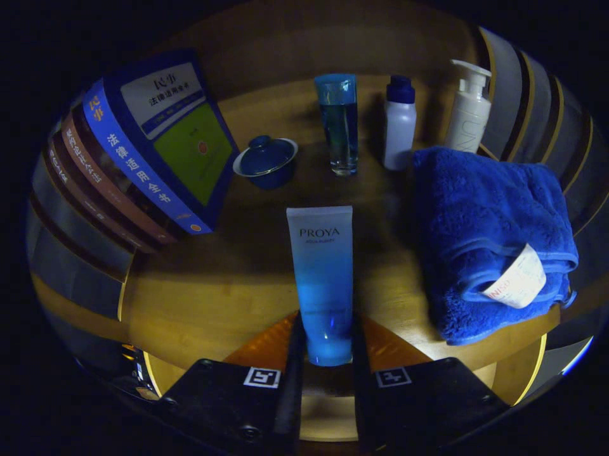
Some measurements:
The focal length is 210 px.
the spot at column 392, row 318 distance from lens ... 5.1 in.
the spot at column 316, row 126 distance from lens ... 10.4 in.
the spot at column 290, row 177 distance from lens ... 9.2 in.
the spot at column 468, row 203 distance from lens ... 3.8 in.
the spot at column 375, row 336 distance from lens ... 3.6 in.
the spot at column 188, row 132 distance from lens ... 6.7 in.
